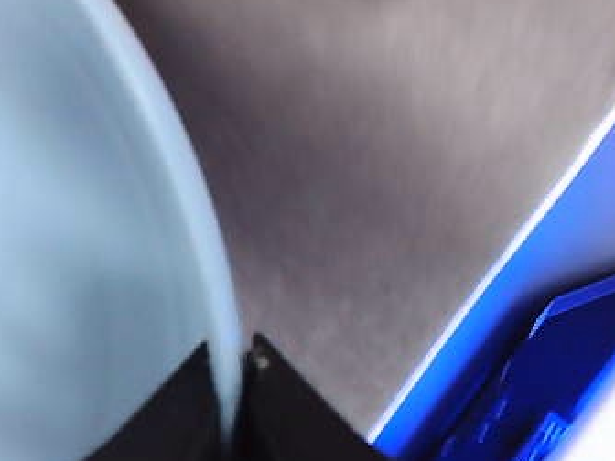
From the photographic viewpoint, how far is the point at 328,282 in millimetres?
315

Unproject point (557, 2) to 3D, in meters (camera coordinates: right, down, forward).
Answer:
(0.096, -0.088, 0.328)

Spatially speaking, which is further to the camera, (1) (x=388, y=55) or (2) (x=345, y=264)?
(1) (x=388, y=55)

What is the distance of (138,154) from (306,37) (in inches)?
8.19

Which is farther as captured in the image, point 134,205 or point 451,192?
point 451,192

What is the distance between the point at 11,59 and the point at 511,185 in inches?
8.42

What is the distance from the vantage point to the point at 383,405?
1.015ft

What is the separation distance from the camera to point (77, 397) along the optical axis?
16.6 centimetres

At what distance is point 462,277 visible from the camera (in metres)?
0.314

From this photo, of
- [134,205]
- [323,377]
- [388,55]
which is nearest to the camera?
[134,205]

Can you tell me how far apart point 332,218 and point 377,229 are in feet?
0.060

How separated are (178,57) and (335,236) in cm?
10.2

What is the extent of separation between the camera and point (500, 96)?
32.6cm

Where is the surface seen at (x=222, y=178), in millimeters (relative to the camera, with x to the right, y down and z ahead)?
(-34, -21, 330)

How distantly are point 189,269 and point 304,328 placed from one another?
0.583 ft

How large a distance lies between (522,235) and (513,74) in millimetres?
63

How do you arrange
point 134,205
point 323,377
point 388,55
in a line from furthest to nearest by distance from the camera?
point 388,55, point 323,377, point 134,205

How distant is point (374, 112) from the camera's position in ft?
1.083

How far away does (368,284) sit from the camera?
0.314 metres

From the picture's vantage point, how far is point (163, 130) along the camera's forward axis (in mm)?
118

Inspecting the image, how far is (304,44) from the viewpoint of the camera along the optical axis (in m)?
0.339

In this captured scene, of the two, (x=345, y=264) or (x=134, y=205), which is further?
(x=345, y=264)

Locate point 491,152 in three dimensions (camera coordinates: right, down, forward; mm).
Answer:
(69, -30, 322)
